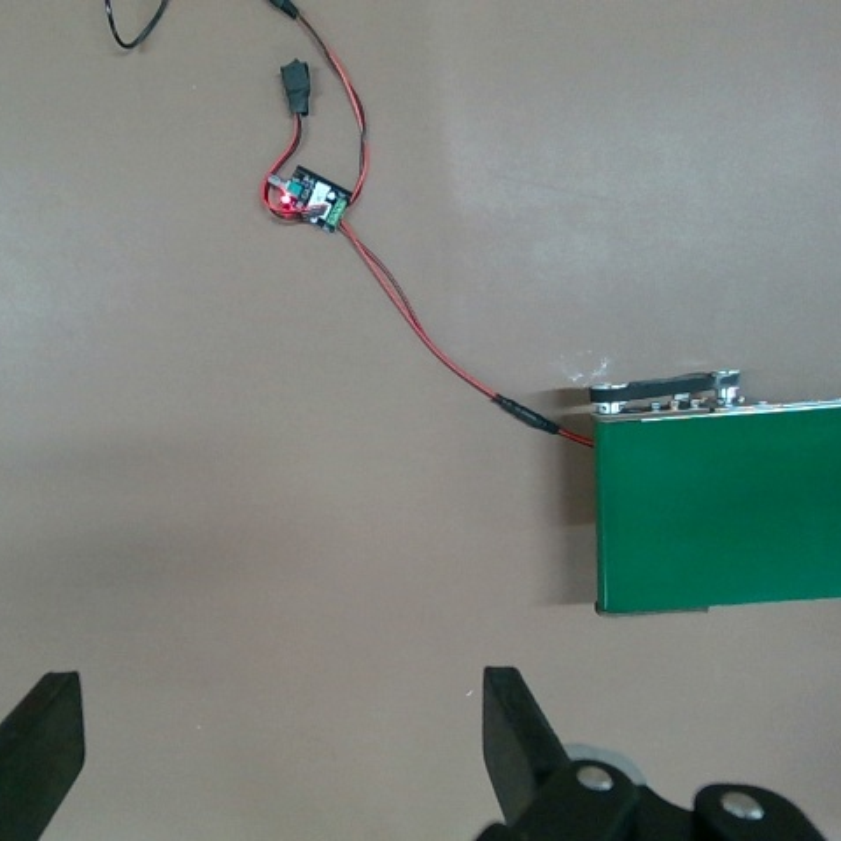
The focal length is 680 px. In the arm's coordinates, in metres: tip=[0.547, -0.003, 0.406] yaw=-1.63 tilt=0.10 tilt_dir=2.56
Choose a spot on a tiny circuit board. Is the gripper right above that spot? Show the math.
Tiny circuit board: pixel (314, 193)
Spot straight below the gripper: (342, 416)
Offset right in the image ≈ -0.019 m
Offset up in the image ≈ 0.179 m
Image right, in the arm's axes = (cos(yaw), sin(yaw)) = (cos(-1.63), sin(-1.63)) = (-0.059, -0.998)
Image up, in the arm's axes = (-sin(yaw), cos(yaw)) = (0.998, -0.059)
Move = offset right × image right + offset up × image up = -0.019 × (-0.059, -0.998) + 0.179 × (0.998, -0.059) = (0.180, 0.008) m
Goal = tip + move = (0.547, -0.003) + (0.180, 0.008) = (0.727, 0.005) m
Distance to move = √(0.180² + 0.008²) = 0.180 m
Lined up (within 0.02 m)? 0.180 ≥ 0.02, so no
